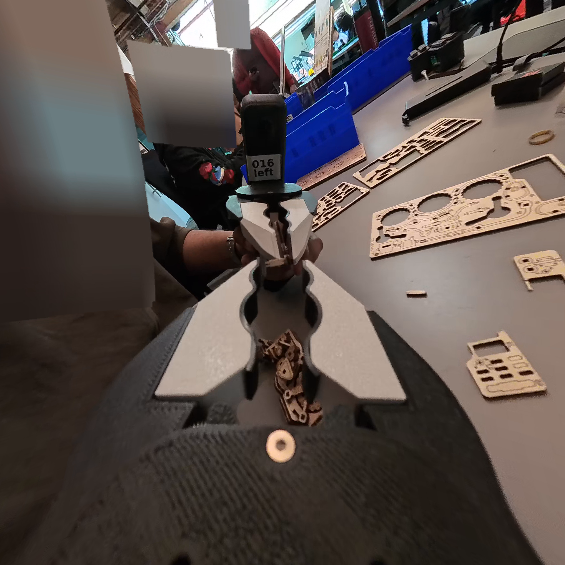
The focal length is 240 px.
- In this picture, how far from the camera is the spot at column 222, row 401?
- 0.067 m
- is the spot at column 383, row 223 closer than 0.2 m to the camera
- no
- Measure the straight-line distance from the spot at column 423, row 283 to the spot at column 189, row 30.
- 6.809 m
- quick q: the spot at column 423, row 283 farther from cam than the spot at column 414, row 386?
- yes
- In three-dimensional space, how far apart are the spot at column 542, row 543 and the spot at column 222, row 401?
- 0.147 m
